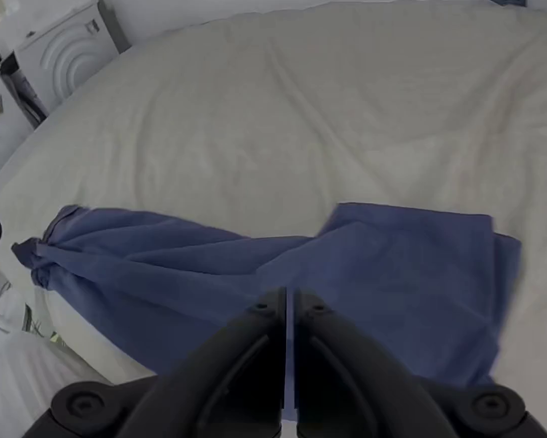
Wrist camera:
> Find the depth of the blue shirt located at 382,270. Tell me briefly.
Its depth is about 240 millimetres.
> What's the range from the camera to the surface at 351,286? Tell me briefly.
Close to 240 millimetres.
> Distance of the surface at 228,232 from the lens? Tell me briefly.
Its depth is about 332 millimetres.
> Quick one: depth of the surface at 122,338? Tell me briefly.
280 millimetres.
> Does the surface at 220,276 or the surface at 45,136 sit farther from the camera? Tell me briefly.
It would be the surface at 45,136.
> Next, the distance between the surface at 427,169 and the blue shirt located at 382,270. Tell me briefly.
It's about 149 millimetres.
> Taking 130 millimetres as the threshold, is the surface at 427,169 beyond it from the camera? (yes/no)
Yes
